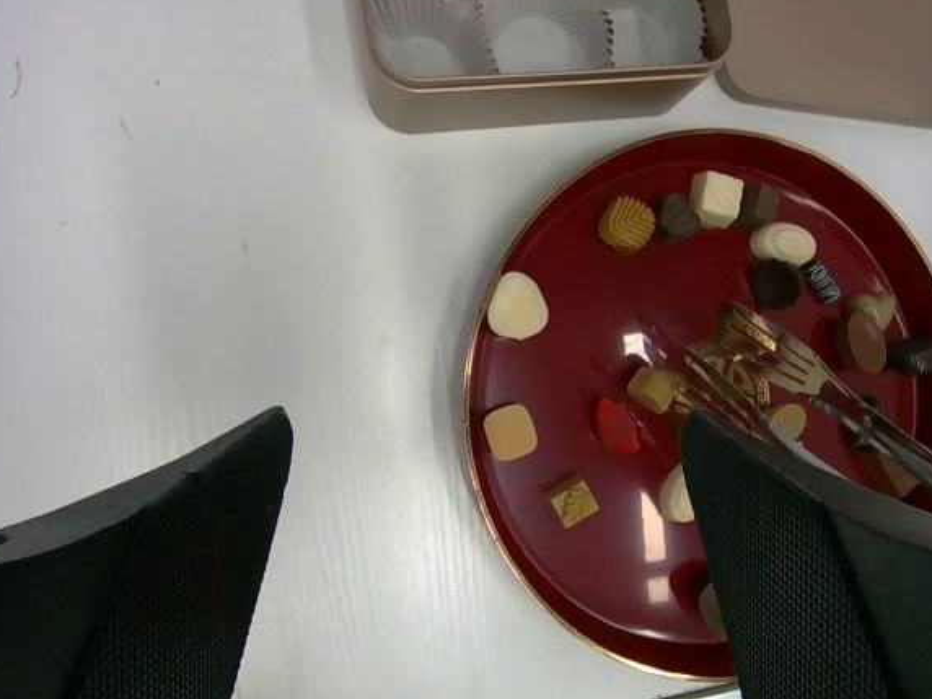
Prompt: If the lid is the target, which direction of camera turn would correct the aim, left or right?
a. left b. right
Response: b

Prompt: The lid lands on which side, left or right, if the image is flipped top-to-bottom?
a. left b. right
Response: b

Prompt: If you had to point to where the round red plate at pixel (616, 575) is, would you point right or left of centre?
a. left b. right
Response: b

